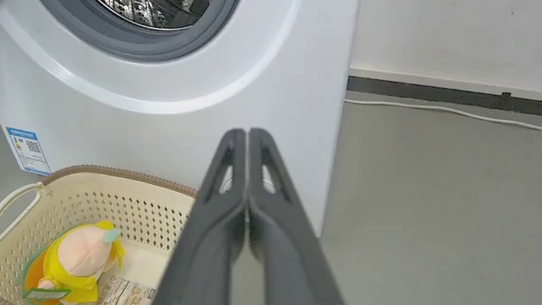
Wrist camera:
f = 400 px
**Question:** Estimate the camera's range to the spot at (460,128). I need it in meters. Use a full sentence.
**Answer:** The camera is separated from the spot at (460,128) by 0.994 metres.

**Question:** Estimate the camera's range to the spot at (461,115). I need it in meters. Use a full sentence.
**Answer:** The camera is separated from the spot at (461,115) by 1.032 metres.

**Question:** Estimate the camera's range to the spot at (365,279). I need it in meters. Use a full sentence.
**Answer:** The camera is separated from the spot at (365,279) by 0.674 metres.

**Question:** Estimate the camera's range to the spot at (105,287). I need it in meters. Use a full sentence.
**Answer:** The camera is separated from the spot at (105,287) by 0.614 metres.

**Question:** Estimate the camera's range to the spot at (240,9). I need it in meters. Use a full sentence.
**Answer:** The camera is separated from the spot at (240,9) by 0.483 metres.

